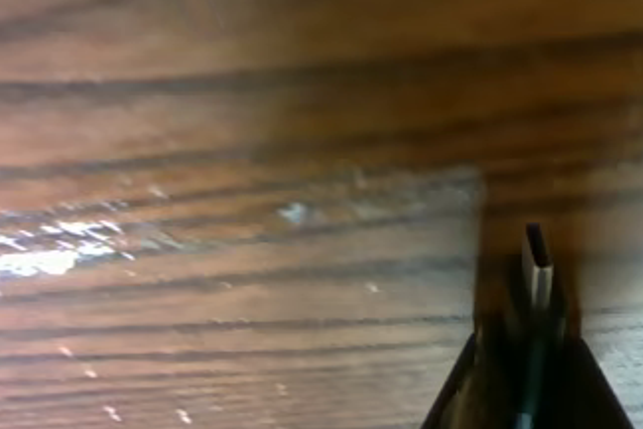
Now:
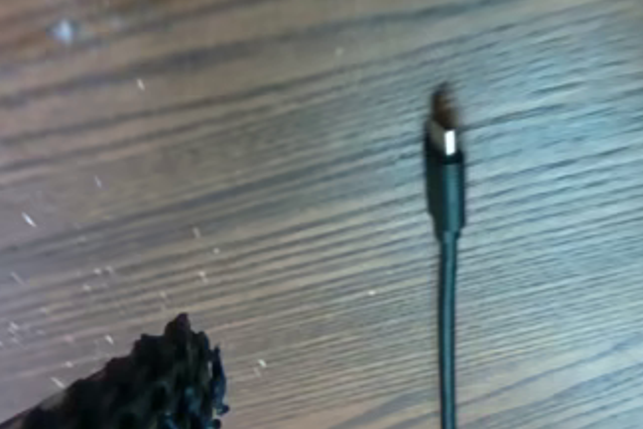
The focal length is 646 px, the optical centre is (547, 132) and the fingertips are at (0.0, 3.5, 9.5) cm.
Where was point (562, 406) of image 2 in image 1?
out of view
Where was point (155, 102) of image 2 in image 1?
[384, 311]
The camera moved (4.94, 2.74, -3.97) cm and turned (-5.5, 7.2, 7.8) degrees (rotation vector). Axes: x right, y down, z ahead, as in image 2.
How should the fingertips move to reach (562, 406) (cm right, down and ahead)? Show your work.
Same point in image 1: out of view, so can't triangulate
Depth ≈ 21.3 cm
Right of the camera = (x - centre x) * depth / focal length = (562 - 547) * 21.3 / 646 = 0.5 cm
Down from the camera = (y - centre y) * depth / focal length = (406 - 132) * 21.3 / 646 = 9.0 cm
From the fingertips = (right, down, depth) - fingertips = (0.5, 9.0, 21.3) - (0.0, 3.5, 9.5) = (0.5, 5.5, 11.8) cm
Between the fingers? no
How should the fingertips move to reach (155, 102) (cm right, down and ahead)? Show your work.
Same point in image 1: (384, 311)
Lens distortion: small
Without the rotation = (384, 311) rotated by (5.5, -7.2, -7.8) degrees = (322, 277)
Shift in y = 277 - 102 = 175 px
Pixels from centre = 277 - 132 = 145 px
Depth = (focal length * move down - pixels from centre * move ahead) / shift = (646 * 2.74 - 145 * (-3.97)) / 175 = (1770.04 - (-575.65)) / 175 = 2345.69 / 175 = 13.4 cm
Right of the camera = (x - centre x) * depth / focal length = (155 - 547) * 13.4 / 646 = -8.1 cm
Down from the camera = (y - centre y) * depth / focal length = (102 - 132) * 13.4 / 646 = -0.6 cm
From the fingertips = (right, down, depth) - fingertips = (-8.1, -0.6, 13.4) - (0.0, 3.5, 9.5) = (-8.1, -4.1, 3.9) cm
Between the fingers? no
